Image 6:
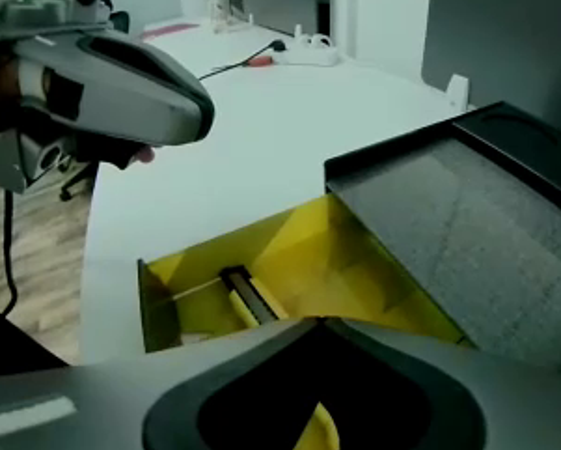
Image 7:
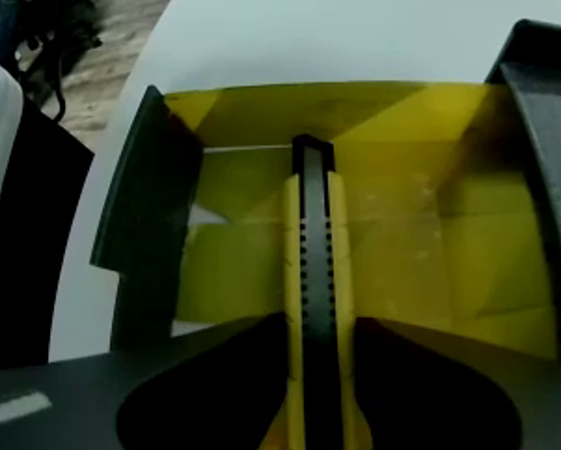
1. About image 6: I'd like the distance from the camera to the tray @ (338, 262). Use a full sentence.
The depth of the tray @ (338, 262) is 23.2 centimetres.
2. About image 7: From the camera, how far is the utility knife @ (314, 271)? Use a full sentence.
The camera depth at the utility knife @ (314, 271) is 11.3 centimetres.
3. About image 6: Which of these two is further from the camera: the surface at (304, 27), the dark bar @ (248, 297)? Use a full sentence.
From the camera's viewpoint, the farther of the surface at (304, 27) and the dark bar @ (248, 297) is the surface at (304, 27).
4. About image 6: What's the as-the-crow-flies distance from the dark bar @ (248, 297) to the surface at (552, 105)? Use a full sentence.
The 3D distance between the dark bar @ (248, 297) and the surface at (552, 105) comes to 43.4 centimetres.
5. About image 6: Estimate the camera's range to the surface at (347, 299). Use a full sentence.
The camera is separated from the surface at (347, 299) by 20.9 centimetres.
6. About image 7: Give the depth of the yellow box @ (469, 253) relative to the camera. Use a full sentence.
The camera depth at the yellow box @ (469, 253) is 11.5 centimetres.
